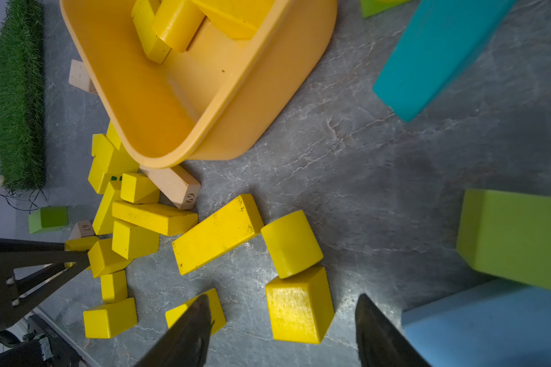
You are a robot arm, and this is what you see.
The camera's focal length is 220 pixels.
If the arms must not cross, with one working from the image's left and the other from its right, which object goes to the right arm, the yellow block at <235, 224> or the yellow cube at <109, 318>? the yellow block
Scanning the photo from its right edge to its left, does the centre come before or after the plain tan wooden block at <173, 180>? before
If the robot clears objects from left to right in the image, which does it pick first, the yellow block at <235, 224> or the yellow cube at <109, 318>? the yellow cube
